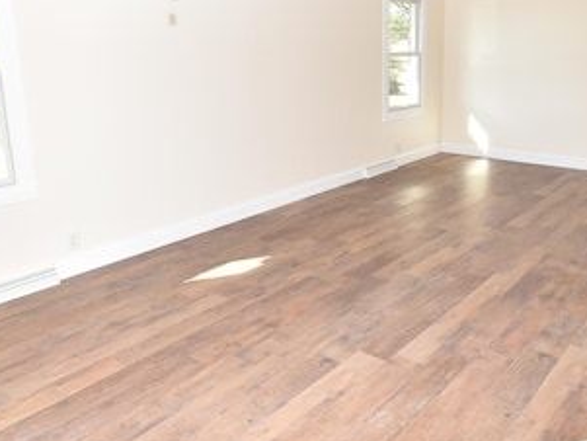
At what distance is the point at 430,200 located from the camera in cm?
520

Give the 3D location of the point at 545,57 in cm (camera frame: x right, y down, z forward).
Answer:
(309, -201, 609)

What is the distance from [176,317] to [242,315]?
0.38 m

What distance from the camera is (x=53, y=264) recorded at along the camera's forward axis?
3726 mm

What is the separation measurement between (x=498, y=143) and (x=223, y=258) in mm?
4516

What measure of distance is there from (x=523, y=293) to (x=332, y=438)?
169 cm

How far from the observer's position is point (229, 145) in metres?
4.60

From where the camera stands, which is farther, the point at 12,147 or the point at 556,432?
the point at 12,147

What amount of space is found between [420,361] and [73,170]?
258 cm

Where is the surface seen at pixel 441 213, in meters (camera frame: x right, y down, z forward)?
(1.36, -0.09, 4.77)

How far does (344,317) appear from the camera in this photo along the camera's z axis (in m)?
3.11

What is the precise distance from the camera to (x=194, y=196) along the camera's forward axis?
4.45 meters

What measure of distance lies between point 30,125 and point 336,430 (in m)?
2.64

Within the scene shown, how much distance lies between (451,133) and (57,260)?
5416 mm

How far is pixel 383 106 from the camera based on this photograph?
6.15 m

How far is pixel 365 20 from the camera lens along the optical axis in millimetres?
5596

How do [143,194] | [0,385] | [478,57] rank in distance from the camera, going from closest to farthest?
[0,385]
[143,194]
[478,57]

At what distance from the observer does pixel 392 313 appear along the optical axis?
3.12 m

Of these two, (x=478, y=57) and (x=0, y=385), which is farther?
(x=478, y=57)

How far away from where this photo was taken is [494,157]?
22.7ft

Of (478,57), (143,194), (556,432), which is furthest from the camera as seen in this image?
(478,57)

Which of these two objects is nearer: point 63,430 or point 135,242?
point 63,430

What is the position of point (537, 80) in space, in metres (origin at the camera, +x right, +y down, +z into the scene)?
(3.05, -1.75, 6.24)
